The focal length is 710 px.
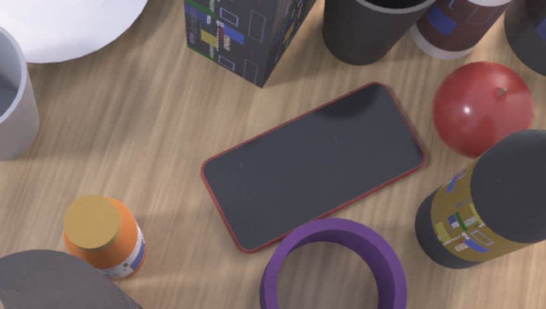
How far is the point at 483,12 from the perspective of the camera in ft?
1.579

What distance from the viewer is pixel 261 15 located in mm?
433

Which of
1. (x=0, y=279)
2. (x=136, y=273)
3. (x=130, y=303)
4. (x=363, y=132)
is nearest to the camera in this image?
(x=0, y=279)

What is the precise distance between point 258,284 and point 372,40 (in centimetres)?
18.6

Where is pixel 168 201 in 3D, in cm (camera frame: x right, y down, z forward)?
(-7.4, 3.4, 50.6)

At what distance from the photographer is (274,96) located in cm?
53.5

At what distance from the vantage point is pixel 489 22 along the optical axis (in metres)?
0.501

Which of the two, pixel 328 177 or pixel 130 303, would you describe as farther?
pixel 328 177

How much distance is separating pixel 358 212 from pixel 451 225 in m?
0.087

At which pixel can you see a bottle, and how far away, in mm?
(104, 236), 389 mm

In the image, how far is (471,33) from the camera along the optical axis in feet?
1.679

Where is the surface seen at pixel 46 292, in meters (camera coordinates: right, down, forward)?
(-0.083, 0.051, 0.263)

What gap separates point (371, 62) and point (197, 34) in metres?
0.135

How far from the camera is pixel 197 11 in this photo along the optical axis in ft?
1.560

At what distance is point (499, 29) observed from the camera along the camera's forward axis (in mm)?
568

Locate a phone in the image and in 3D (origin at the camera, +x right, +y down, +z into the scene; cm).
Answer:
(311, 167), at (2.8, 0.9, 51.4)

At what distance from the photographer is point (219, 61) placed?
0.531 m

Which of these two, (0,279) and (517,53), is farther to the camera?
(517,53)

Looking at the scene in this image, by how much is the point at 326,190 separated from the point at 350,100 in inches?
2.85
